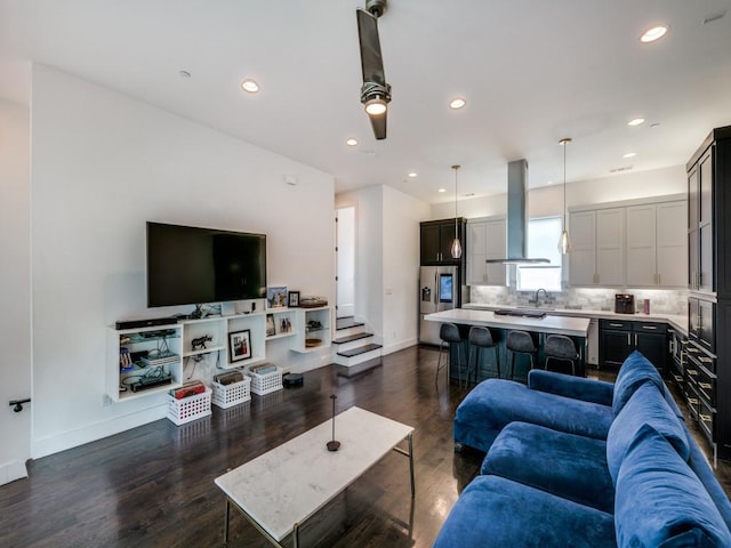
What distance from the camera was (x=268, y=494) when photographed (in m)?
1.63

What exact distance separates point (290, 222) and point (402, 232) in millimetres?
2649

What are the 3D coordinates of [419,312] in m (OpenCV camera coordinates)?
(1.20, 0.84, 6.97)

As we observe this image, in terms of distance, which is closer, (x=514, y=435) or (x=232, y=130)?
(x=514, y=435)

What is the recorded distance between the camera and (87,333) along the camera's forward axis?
2.87m

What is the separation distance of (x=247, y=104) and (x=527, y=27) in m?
2.50

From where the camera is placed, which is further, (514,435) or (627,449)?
(514,435)

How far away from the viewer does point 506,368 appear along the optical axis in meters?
4.24

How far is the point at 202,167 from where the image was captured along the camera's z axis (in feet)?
12.0

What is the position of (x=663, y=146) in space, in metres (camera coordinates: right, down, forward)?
(3.90, -1.67, 4.15)

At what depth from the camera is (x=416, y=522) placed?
1954 millimetres

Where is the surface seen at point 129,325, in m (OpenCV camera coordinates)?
(-2.16, 0.48, 2.90)

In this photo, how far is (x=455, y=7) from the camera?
1998 millimetres

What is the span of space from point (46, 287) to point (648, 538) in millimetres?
3943

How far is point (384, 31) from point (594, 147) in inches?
139

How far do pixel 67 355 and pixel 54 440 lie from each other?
70 cm

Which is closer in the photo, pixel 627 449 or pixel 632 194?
pixel 627 449

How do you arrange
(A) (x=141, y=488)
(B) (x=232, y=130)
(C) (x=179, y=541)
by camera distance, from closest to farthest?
(C) (x=179, y=541)
(A) (x=141, y=488)
(B) (x=232, y=130)

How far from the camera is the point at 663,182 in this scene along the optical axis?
5031 mm

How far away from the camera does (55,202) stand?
2.71m

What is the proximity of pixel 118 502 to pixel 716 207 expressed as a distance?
5046 mm

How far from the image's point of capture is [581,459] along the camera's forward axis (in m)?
1.85

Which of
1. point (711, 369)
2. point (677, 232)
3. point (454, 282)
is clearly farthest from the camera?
point (454, 282)
